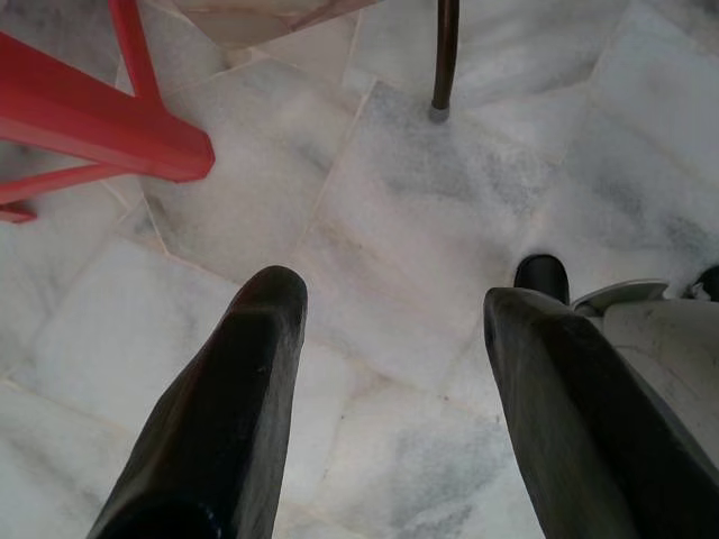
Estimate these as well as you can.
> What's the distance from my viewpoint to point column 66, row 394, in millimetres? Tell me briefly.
Seen from the camera, point column 66, row 394 lies at a depth of 712 millimetres.
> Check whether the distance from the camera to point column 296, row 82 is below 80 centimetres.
Yes.
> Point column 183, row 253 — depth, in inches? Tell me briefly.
The camera sees point column 183, row 253 at a depth of 26.3 inches.
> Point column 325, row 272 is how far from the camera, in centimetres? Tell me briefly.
Point column 325, row 272 is at a depth of 64.8 centimetres.
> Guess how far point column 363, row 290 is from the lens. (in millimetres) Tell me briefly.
In this image, the depth of point column 363, row 290 is roughly 644 millimetres.
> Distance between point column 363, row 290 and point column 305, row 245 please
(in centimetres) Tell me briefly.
Going straight from point column 363, row 290 to point column 305, row 245 covers 10.4 centimetres.
